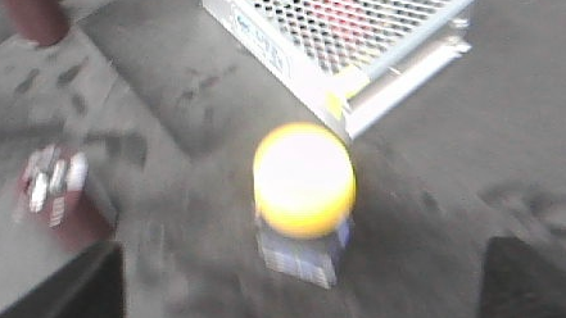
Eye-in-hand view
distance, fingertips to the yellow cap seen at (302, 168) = 5 in
